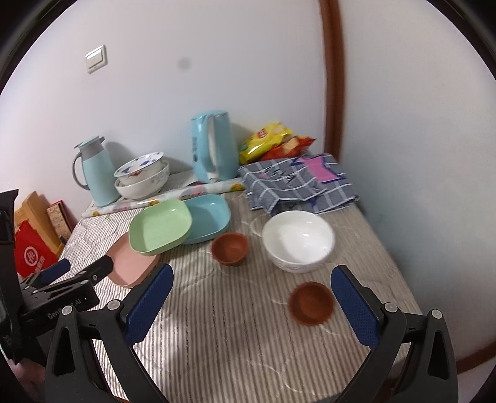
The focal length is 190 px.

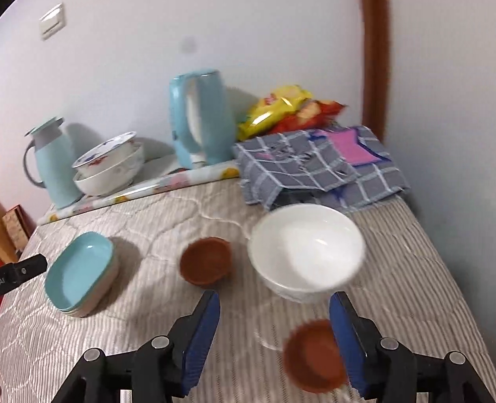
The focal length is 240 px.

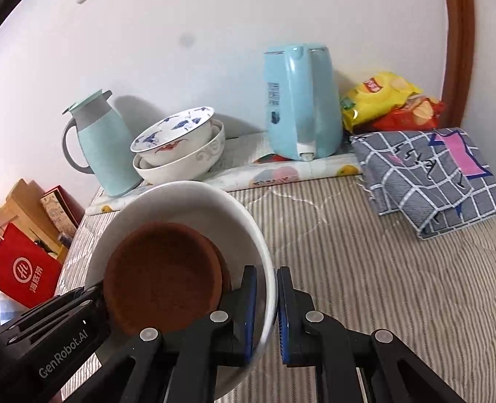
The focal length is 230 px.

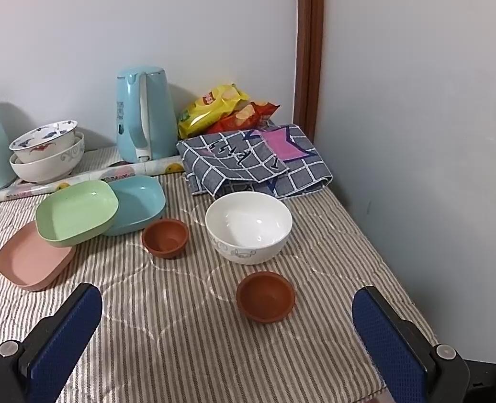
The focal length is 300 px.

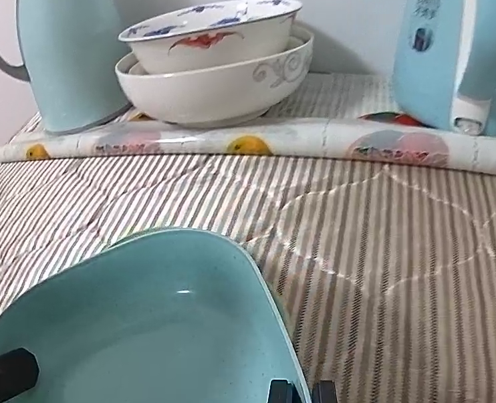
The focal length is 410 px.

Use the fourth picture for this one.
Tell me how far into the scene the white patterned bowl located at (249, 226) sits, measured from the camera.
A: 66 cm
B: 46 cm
B
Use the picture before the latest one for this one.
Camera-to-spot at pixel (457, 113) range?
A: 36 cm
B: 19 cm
A
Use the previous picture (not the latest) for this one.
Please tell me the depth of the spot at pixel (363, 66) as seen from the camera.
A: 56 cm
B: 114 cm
A
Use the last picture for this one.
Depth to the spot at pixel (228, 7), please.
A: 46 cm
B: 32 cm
A
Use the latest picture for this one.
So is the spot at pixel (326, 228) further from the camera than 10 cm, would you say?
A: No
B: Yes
B
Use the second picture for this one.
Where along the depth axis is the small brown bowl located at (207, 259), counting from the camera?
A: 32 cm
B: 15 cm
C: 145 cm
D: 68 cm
A
